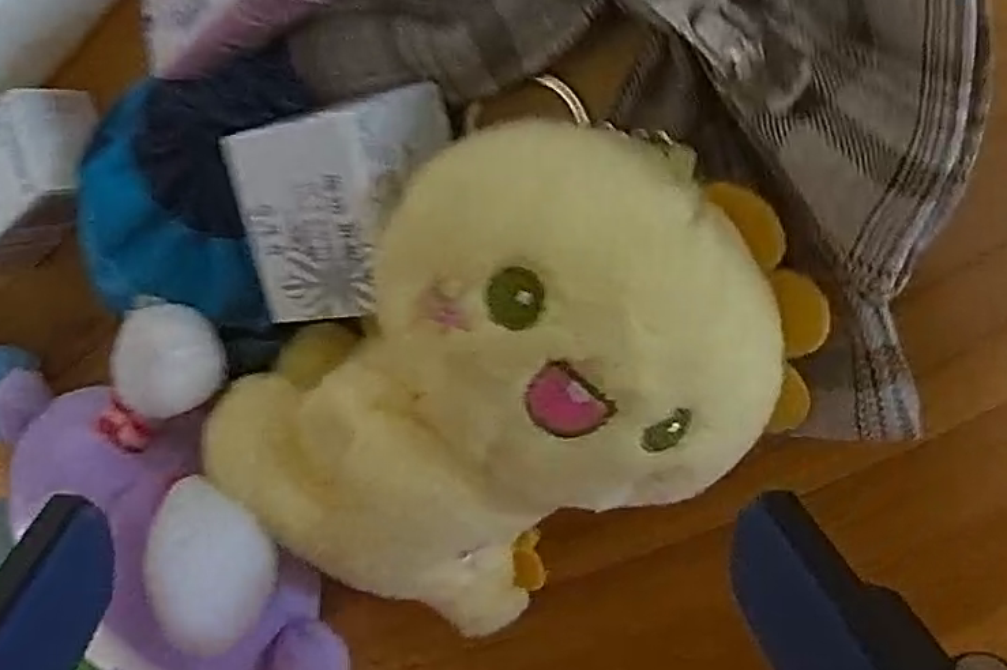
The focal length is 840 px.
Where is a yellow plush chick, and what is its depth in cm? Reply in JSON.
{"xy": [548, 358], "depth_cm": 12.5}
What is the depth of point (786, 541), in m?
0.097
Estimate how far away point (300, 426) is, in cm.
15.0
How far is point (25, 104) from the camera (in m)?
0.209
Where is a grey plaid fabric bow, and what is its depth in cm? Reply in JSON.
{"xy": [752, 4], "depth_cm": 13.9}
